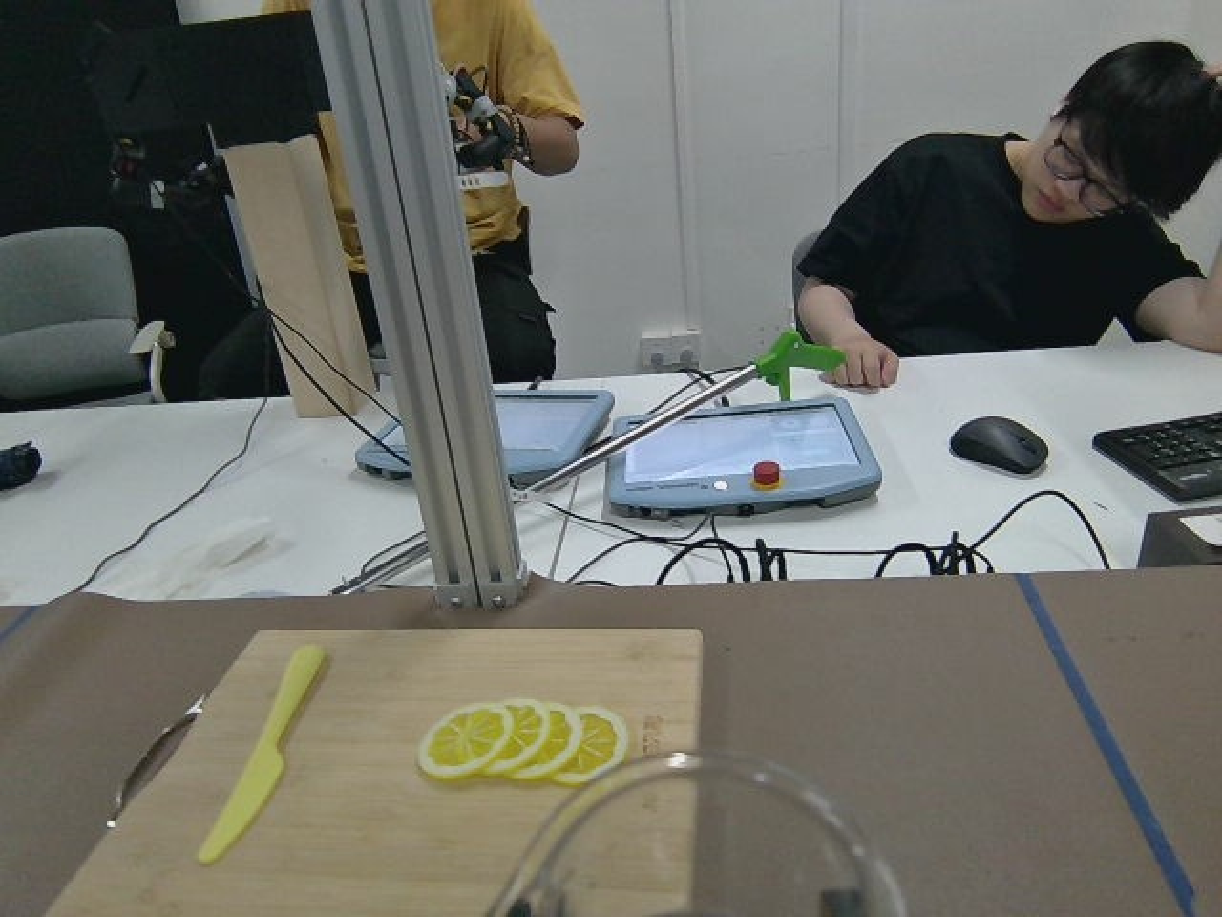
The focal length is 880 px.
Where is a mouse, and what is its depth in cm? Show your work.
Pixel: (1003, 444)
Edge pixels: (993, 467), (1007, 419)
Apparent size = √((1007 − 993)² + (467 − 419)²) = 50 px
Real size ≈ 5.9 cm
Depth = focal length × real size ÷ apparent size = 880 × 5.9 ÷ 50 = 103.8 cm
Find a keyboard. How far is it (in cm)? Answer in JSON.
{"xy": [1173, 457], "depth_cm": 93.4}
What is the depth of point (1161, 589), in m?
0.615
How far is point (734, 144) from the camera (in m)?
2.319
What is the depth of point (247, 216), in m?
1.196
